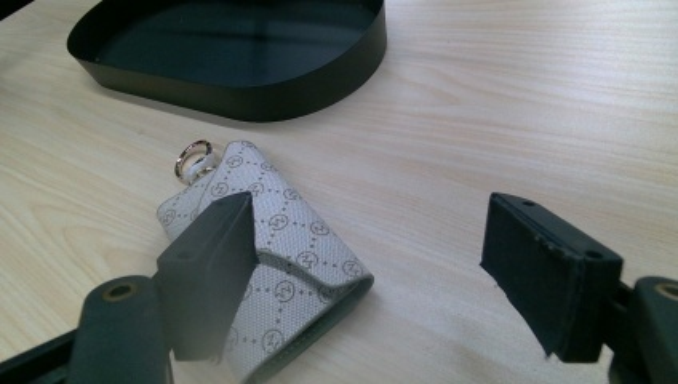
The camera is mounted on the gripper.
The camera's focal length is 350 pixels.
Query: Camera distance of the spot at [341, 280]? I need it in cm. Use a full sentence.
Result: The spot at [341, 280] appears at a camera distance of 13.1 cm.
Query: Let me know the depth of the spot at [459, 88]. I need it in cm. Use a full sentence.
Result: Along the camera's viewing axis, the spot at [459, 88] is 21.5 cm out.
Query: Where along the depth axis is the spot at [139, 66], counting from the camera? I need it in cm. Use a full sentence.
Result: The range from the camera to the spot at [139, 66] is 30.8 cm.
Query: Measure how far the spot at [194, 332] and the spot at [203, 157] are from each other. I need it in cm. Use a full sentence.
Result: The distance from the spot at [194, 332] to the spot at [203, 157] is 15.7 cm.
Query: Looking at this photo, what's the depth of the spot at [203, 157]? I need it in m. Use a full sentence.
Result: From where the picture was taken, the spot at [203, 157] is about 0.209 m away.
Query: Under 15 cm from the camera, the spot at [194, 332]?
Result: yes
